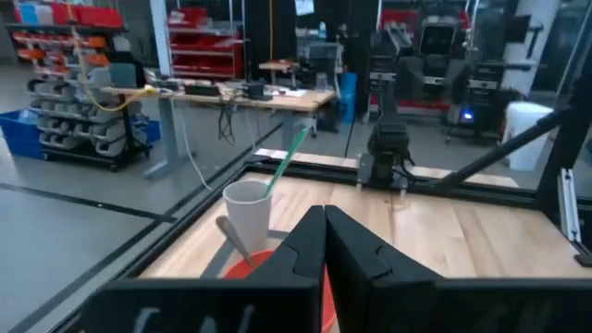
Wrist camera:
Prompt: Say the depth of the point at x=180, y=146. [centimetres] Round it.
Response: ~328 cm

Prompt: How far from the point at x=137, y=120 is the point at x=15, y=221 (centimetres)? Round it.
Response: ~149 cm

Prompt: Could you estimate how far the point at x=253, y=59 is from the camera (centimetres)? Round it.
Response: ~470 cm

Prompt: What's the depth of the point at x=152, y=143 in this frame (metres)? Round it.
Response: ~3.48 m

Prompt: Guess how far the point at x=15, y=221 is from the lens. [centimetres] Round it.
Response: ~213 cm

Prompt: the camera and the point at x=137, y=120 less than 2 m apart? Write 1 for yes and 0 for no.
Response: 0

